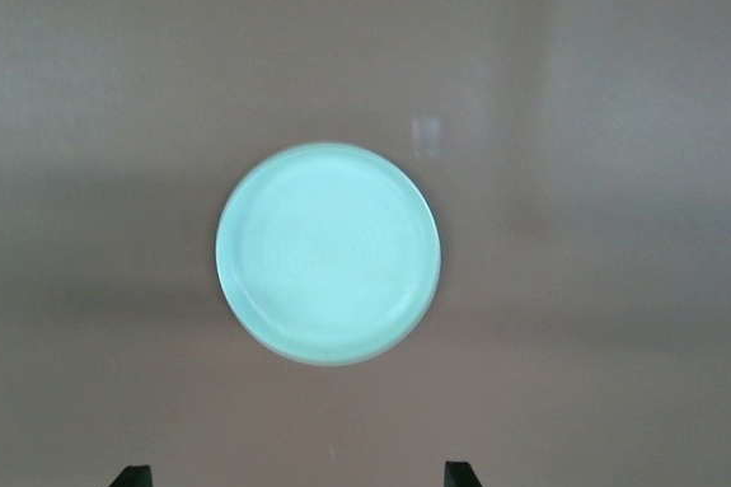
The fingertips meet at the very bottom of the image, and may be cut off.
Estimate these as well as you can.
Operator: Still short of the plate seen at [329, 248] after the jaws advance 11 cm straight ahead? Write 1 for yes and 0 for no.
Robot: 1
